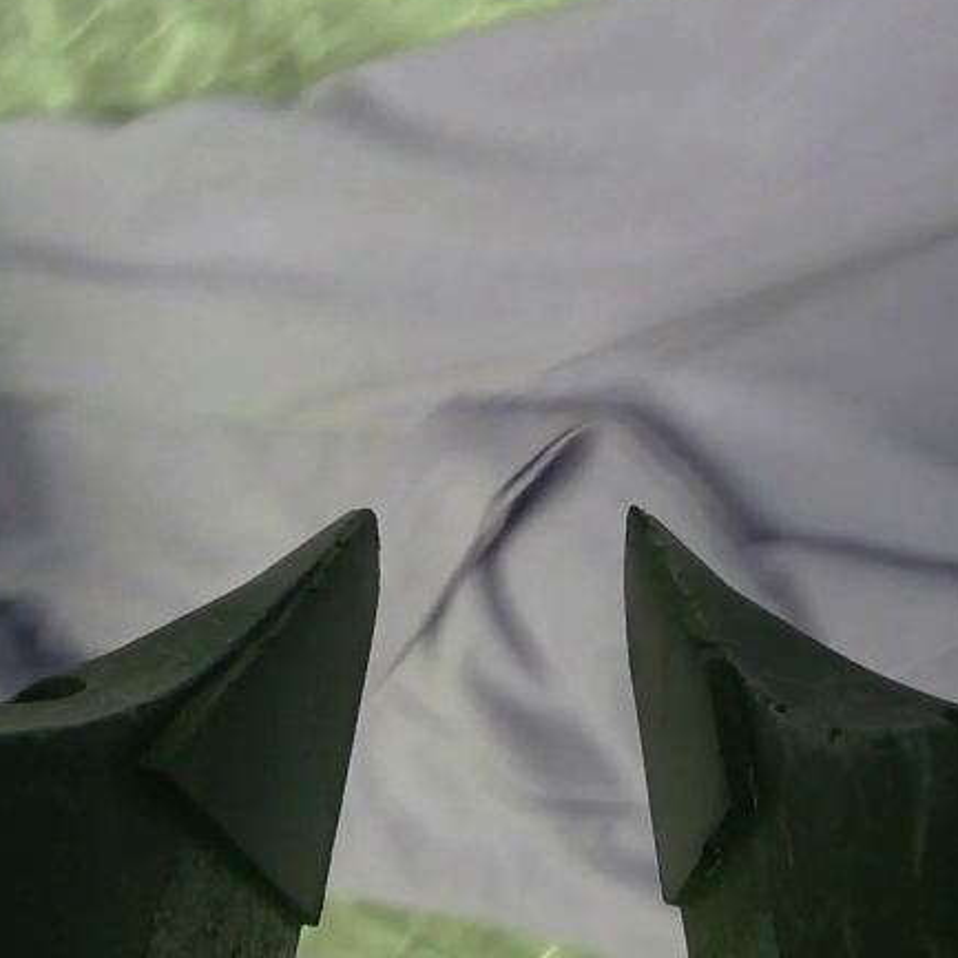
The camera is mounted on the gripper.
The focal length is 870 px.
Tell me whether the jaws would still fall short of the cloth located at column 804, row 248 once pushed 27 mm along their axis. Answer yes or no.
yes

I need to center on the cloth located at column 804, row 248. Shift left or right?
Right, no doubt.

